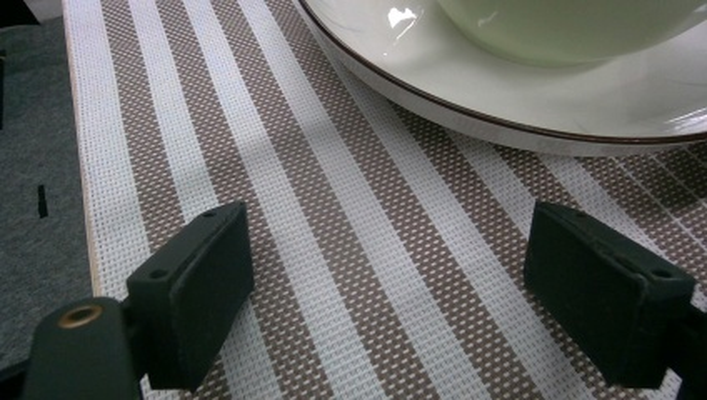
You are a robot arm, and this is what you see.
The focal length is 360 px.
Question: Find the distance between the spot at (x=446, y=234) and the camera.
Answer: around 11 cm

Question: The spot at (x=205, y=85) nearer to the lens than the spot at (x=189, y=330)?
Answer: no

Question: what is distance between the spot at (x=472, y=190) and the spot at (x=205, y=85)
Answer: around 11 cm

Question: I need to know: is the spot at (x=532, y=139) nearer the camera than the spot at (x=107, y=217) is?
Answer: yes

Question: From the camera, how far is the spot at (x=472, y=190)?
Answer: around 12 cm

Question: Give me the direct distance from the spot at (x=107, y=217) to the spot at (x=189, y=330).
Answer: around 7 cm

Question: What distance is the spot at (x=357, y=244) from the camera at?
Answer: around 11 cm

